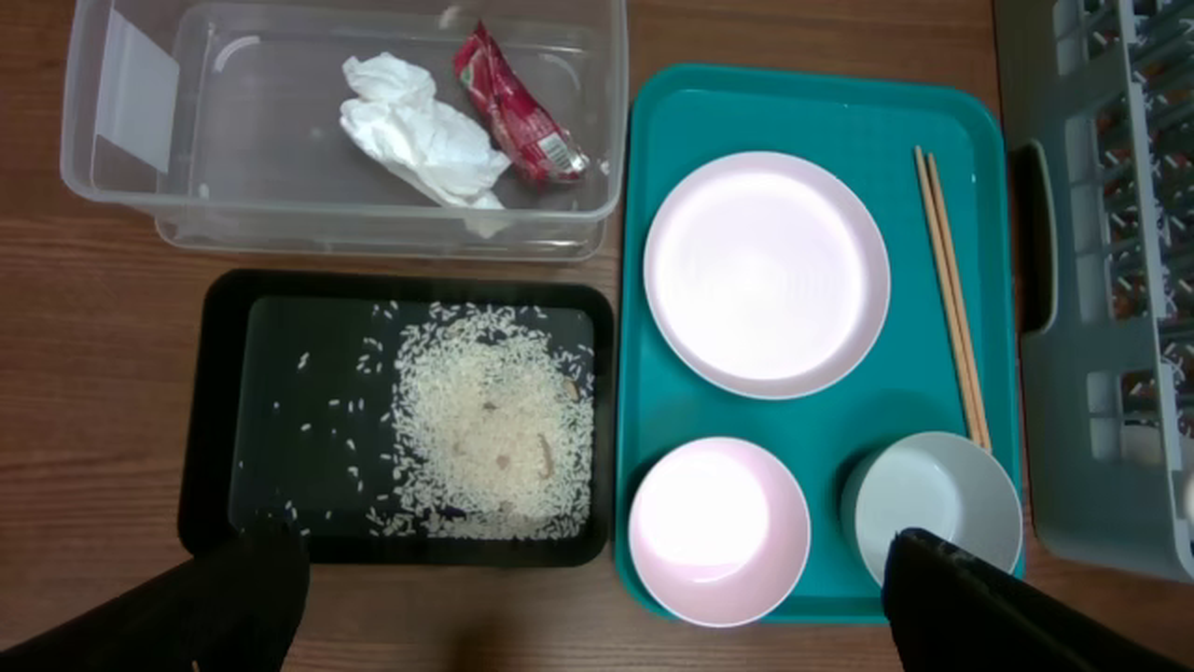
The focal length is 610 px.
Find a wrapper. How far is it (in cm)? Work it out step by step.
Location: (512, 103)
Endpoints: (461, 48), (566, 182)
Size in the image = √((566 − 461)² + (182 − 48)²) = 170 px
Physical size ≈ 12.5 cm
Depth = focal length × physical size / size in the image = 610 × 12.5 / 170 = 44.9 cm
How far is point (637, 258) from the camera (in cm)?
45.6
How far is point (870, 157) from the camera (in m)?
0.485
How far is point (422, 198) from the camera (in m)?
0.442
